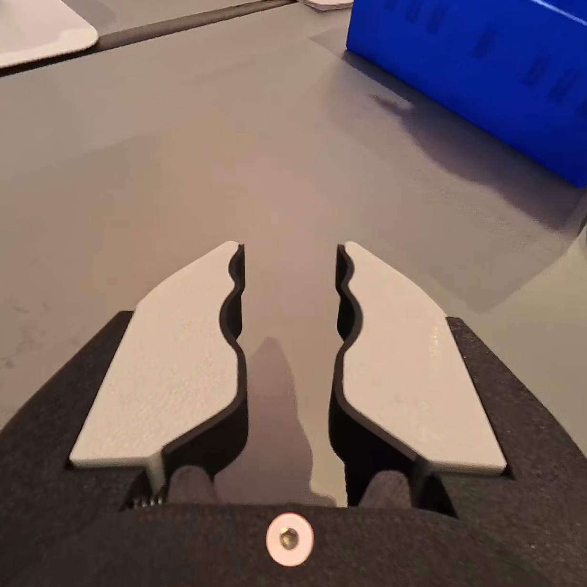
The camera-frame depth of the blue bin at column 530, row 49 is 278 millimetres.
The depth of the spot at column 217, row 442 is 72 millimetres.
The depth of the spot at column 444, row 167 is 306 millimetres.
